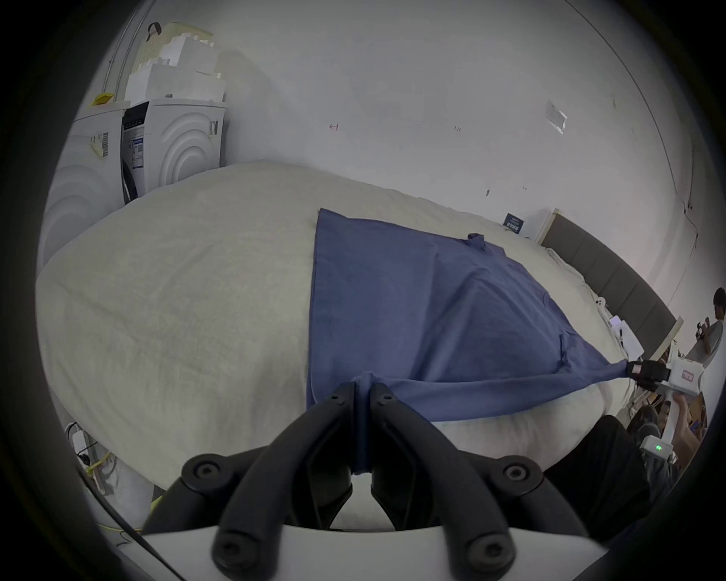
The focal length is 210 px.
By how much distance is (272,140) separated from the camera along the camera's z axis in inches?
36.35

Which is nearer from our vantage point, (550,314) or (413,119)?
(550,314)

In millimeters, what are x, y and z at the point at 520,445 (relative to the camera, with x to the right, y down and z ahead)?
(175, 172, 155)

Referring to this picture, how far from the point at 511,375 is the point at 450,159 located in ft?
3.949

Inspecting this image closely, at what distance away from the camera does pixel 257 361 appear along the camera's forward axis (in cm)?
17.6

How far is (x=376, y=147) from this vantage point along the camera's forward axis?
982mm

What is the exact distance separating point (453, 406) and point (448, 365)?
2.28 inches

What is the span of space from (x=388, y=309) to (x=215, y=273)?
23.3 centimetres

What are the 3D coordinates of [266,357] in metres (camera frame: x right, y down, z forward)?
(-0.091, 0.062, 0.181)

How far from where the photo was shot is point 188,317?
18.1 centimetres

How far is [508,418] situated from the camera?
0.182 m

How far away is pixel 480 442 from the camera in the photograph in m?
0.159

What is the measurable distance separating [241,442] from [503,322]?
385 mm

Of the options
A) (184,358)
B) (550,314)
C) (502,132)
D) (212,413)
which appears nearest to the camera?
(212,413)

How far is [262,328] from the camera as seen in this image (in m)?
0.204

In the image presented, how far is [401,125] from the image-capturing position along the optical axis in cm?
90.4

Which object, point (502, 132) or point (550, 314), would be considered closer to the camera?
point (550, 314)

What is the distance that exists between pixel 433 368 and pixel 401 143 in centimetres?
116.3

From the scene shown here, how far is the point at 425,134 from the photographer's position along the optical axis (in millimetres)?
929

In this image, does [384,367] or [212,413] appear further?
[384,367]

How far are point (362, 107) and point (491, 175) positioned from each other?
858mm

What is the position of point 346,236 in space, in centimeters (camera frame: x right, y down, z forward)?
(-3.2, -10.3, 39.4)

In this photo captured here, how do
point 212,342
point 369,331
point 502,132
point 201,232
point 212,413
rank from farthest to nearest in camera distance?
point 502,132, point 201,232, point 369,331, point 212,342, point 212,413
